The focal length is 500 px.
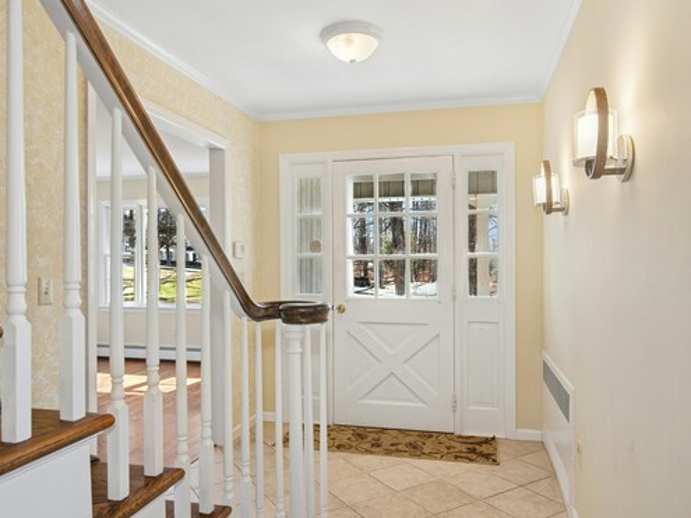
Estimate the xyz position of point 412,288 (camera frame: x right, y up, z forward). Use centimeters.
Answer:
(51, -22, 379)

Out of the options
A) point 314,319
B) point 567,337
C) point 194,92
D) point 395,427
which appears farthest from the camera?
point 395,427

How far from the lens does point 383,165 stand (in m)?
3.82

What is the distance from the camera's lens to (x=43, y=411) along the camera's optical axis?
105 cm

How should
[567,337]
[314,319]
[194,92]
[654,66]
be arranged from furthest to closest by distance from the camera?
1. [194,92]
2. [567,337]
3. [314,319]
4. [654,66]

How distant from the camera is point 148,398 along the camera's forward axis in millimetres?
1229

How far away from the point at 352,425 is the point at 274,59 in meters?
2.68

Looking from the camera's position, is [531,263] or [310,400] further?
[531,263]

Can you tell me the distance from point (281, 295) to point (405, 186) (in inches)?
51.3

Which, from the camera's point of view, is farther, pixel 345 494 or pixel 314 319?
pixel 345 494

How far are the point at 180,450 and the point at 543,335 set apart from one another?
2812 millimetres

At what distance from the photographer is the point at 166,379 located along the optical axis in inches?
224

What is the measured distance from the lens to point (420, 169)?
3.75 m

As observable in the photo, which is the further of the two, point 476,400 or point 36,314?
point 476,400

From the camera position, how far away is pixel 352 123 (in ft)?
12.8

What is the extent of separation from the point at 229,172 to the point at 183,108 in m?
0.63

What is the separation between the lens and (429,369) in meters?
3.76

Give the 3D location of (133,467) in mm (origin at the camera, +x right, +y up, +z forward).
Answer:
(-558, -548, 1329)

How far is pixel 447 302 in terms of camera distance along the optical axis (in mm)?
3706

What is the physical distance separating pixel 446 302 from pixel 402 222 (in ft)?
2.24

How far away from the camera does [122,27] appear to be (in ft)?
8.27

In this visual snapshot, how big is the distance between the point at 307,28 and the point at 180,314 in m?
1.84

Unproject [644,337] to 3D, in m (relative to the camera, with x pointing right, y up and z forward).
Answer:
(0.84, -0.22, 1.39)
